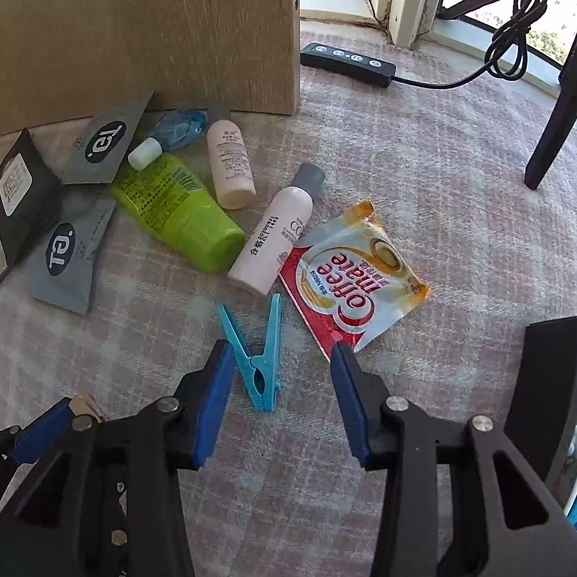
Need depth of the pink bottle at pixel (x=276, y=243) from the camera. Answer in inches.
5.1 in
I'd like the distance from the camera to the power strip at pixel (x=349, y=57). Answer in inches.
6.4 in
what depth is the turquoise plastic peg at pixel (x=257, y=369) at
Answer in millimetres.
125 mm
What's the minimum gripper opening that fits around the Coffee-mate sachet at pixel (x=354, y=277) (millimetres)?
54 mm
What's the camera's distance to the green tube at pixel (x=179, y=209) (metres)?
0.134 m
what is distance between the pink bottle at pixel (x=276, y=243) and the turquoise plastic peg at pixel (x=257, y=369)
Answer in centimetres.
5.6 cm
